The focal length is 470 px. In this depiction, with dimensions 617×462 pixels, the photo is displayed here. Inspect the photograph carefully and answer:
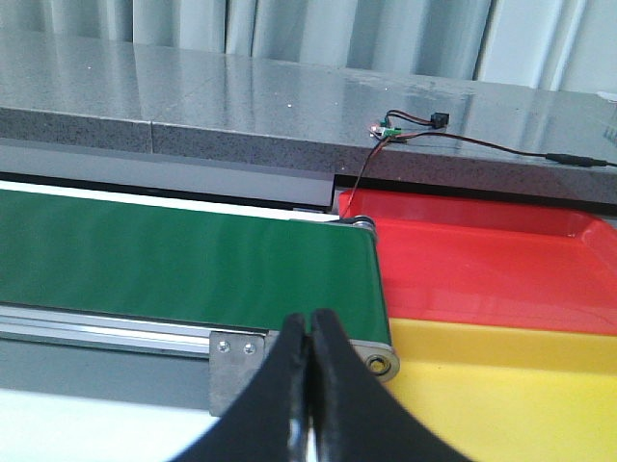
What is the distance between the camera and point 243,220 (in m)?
0.410

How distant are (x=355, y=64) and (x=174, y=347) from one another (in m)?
0.975

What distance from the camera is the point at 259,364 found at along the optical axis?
0.291 m

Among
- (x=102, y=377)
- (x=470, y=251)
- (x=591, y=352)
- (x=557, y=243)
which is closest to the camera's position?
(x=102, y=377)

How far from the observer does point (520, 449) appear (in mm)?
307

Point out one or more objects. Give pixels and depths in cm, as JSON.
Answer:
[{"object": "red tray", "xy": [482, 260], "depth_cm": 53.2}, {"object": "yellow tray", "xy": [501, 385], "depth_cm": 35.7}]

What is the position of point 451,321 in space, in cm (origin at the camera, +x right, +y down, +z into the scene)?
(11.4, 8.0, 37.2)

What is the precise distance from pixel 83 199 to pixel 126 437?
0.700 ft

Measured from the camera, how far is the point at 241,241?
37.9 centimetres

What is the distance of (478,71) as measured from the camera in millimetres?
1124

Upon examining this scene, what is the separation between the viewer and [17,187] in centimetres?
58.7

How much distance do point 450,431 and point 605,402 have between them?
0.130 meters

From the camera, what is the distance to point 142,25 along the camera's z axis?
3.555 feet

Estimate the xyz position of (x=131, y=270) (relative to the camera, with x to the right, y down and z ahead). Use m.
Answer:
(-0.120, 0.035, 0.328)

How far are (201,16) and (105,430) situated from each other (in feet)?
3.162

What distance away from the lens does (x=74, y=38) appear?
103.5 centimetres

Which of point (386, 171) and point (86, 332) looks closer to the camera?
point (86, 332)

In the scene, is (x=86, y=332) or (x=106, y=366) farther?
(x=106, y=366)
